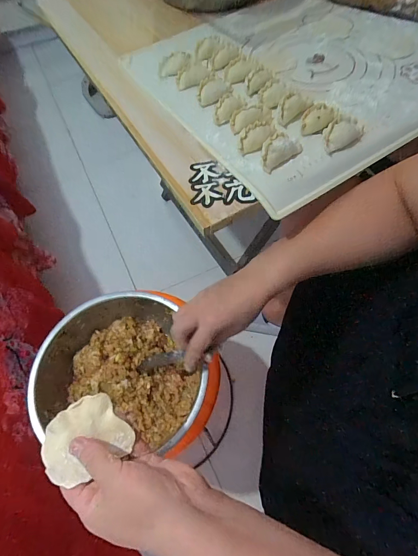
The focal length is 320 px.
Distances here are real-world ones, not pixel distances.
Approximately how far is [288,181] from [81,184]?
3.315ft

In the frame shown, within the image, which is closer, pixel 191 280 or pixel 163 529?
pixel 163 529

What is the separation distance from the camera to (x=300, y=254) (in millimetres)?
374

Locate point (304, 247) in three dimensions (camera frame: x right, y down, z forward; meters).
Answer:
(0.112, -0.036, 0.372)

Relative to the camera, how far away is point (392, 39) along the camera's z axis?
0.495 m

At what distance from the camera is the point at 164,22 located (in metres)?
0.585

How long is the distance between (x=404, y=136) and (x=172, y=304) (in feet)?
1.225

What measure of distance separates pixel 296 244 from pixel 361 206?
8.2cm

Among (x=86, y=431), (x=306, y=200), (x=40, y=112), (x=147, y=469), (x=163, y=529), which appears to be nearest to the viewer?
(x=163, y=529)

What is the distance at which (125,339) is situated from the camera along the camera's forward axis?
1.567ft

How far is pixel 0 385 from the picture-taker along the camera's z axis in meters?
0.485

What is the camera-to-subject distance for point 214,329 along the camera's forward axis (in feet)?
1.221

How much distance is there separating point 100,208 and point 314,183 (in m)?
0.849

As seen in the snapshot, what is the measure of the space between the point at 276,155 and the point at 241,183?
2.02 inches

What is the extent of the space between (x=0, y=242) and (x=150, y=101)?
477 mm

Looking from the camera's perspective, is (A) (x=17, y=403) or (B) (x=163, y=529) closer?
(B) (x=163, y=529)

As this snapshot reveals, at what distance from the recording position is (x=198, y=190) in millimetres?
367

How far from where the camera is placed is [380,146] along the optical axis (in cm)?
38.8

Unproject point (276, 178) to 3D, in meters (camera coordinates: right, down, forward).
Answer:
(0.077, -0.115, 0.366)

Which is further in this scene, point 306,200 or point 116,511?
point 306,200

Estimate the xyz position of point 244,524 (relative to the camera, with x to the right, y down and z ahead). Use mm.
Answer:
(25, 177, 227)

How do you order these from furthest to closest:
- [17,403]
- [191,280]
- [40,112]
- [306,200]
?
[40,112]
[191,280]
[17,403]
[306,200]

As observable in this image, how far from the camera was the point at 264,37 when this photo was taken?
519mm
